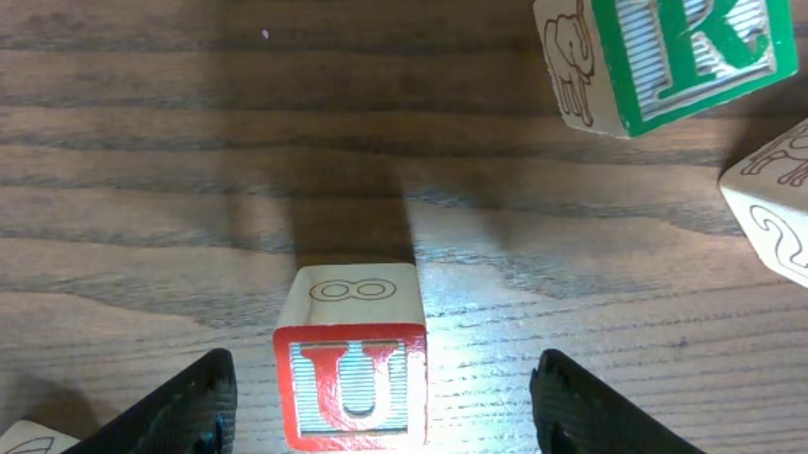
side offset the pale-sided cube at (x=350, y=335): Left 0.5 cm
